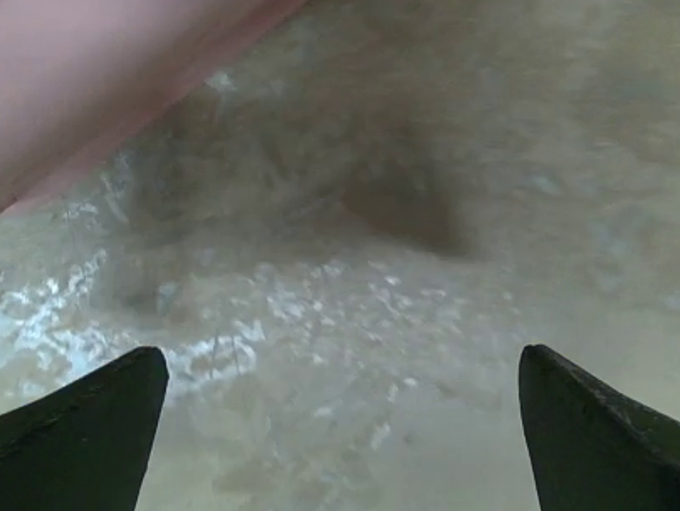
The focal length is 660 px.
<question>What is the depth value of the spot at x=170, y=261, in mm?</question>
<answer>approx. 161 millimetres</answer>
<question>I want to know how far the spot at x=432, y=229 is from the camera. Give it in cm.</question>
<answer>approx. 16.5 centimetres</answer>
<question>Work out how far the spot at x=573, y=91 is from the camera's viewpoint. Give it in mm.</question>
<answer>approx. 156 millimetres</answer>
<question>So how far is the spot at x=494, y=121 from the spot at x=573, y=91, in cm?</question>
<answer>approx. 2.1 centimetres</answer>
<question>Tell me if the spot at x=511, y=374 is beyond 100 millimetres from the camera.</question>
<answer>yes</answer>
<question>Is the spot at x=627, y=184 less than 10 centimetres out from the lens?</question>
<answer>no</answer>
